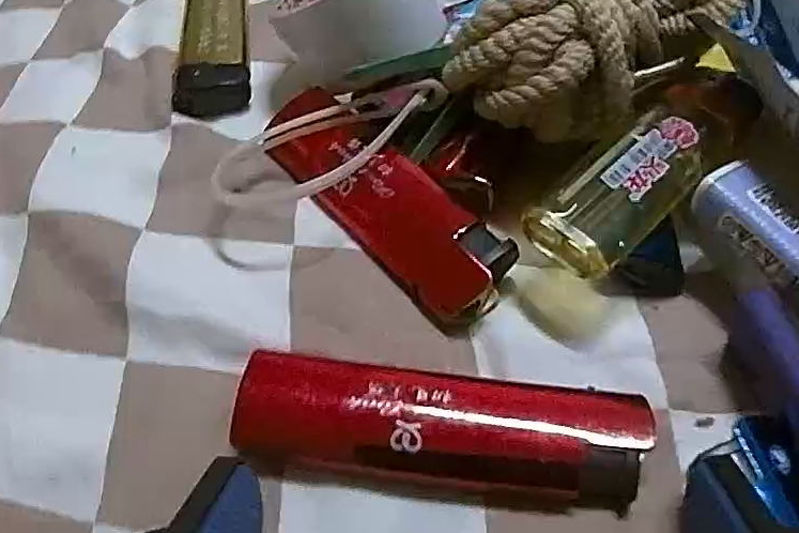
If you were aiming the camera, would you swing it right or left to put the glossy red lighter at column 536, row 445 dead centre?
Right.
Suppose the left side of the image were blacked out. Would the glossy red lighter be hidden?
No.
